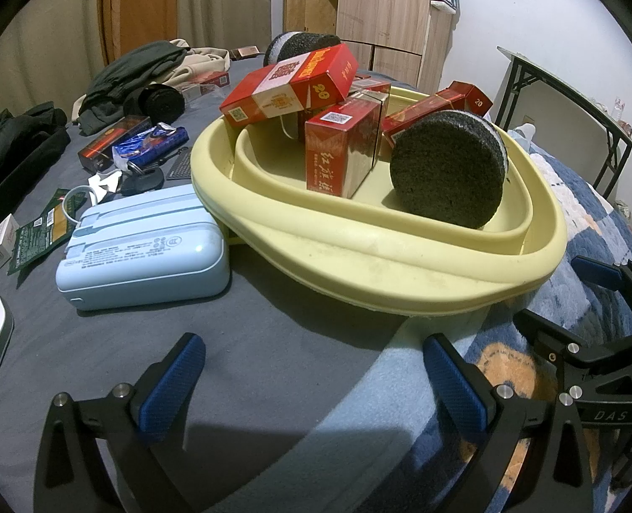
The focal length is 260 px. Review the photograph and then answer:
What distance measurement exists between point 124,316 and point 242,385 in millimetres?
71

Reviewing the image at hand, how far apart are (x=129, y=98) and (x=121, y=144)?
0.10m

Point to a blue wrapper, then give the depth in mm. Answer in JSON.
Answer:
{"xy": [152, 142], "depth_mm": 175}

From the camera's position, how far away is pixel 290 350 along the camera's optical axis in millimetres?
101

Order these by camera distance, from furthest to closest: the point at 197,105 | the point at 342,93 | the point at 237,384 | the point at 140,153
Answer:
1. the point at 197,105
2. the point at 140,153
3. the point at 342,93
4. the point at 237,384

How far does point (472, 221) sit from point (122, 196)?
238 millimetres

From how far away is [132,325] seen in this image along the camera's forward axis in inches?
3.86

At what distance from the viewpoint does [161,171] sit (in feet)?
0.54

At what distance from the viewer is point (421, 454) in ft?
0.24

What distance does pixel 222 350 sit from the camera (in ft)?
0.32

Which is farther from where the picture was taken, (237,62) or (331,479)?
(237,62)

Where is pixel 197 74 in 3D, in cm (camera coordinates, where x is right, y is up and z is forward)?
(-17.8, 27.7, 28.4)

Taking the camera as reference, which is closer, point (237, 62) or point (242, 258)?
point (242, 258)

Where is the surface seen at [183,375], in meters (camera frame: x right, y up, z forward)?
(-0.049, -0.044, 0.079)

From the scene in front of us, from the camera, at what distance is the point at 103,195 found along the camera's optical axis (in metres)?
0.14

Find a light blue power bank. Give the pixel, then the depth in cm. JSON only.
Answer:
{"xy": [143, 255], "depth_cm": 9.1}

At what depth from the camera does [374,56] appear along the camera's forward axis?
1274 mm

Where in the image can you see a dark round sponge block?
(446, 171)

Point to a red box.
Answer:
[110,142]

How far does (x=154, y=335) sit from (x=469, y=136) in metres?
0.17

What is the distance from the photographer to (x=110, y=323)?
0.316ft

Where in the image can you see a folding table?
[576,92]

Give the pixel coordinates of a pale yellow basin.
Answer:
[399, 276]
